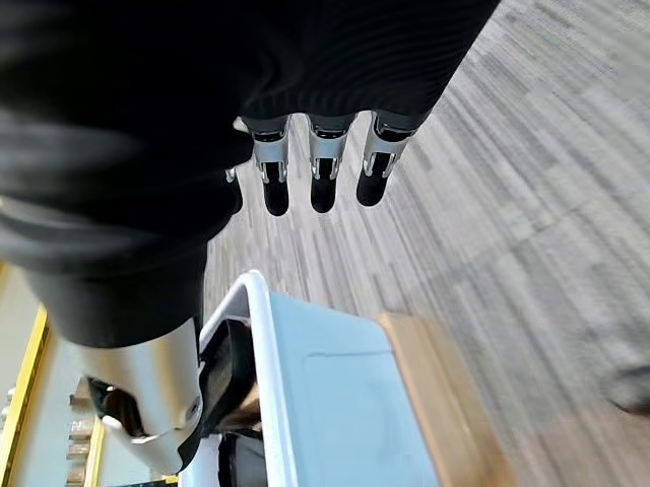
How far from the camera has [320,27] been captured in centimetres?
6.4

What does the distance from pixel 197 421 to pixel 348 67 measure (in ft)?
0.328

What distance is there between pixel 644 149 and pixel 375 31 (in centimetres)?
56.9

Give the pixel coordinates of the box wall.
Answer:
[335,407]

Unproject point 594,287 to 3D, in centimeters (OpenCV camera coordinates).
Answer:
(38.2, 3.8, 42.9)

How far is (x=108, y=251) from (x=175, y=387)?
39 mm

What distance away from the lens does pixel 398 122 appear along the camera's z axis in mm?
109

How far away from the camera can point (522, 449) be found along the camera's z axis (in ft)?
1.464

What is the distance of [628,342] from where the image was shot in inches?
15.42

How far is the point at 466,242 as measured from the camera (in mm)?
580

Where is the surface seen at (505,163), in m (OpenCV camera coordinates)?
(0.343, -0.167, 0.564)

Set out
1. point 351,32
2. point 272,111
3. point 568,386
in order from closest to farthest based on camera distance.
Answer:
point 351,32 < point 272,111 < point 568,386

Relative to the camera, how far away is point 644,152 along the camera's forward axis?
42.2 centimetres

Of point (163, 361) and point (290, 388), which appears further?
point (290, 388)

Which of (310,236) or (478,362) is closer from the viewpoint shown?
(478,362)

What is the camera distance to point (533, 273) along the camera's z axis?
488mm

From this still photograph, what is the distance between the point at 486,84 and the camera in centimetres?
63.6

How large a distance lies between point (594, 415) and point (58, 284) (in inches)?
22.14
